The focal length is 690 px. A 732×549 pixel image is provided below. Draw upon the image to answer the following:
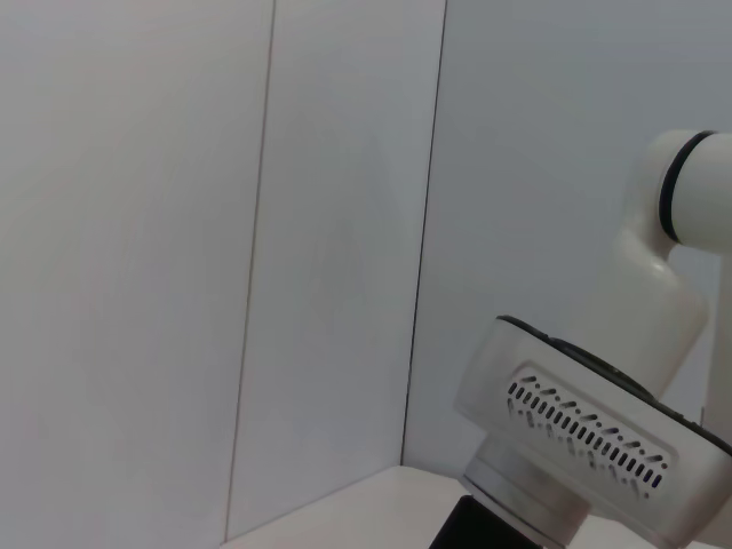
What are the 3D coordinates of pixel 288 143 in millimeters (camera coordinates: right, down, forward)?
(-71, -136, 705)

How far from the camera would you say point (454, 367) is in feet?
3.187

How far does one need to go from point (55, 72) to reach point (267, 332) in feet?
1.062

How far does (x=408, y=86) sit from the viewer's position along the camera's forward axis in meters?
0.902

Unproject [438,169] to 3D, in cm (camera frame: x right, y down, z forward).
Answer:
(11.2, -15.1, 97.5)

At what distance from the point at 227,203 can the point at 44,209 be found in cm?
18.2

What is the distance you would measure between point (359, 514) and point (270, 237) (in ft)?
1.166

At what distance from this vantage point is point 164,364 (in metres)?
0.598

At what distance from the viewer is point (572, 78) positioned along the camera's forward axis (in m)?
0.896

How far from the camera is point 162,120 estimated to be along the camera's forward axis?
565 millimetres

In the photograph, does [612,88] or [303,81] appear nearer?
[303,81]

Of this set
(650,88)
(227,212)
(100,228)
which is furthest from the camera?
(650,88)

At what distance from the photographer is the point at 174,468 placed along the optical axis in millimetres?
625

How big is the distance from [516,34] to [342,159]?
1.057 ft

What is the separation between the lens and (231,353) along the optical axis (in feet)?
2.197

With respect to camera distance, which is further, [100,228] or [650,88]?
[650,88]

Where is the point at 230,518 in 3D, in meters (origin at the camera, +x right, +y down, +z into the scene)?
(-0.128, 0.241, 0.700)

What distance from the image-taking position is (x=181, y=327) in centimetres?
60.9

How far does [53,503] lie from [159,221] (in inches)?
9.03

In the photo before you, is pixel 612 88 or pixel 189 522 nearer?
pixel 189 522

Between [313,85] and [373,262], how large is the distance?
0.804ft

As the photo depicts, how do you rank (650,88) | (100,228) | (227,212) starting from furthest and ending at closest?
(650,88) → (227,212) → (100,228)

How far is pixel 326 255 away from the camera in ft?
2.581
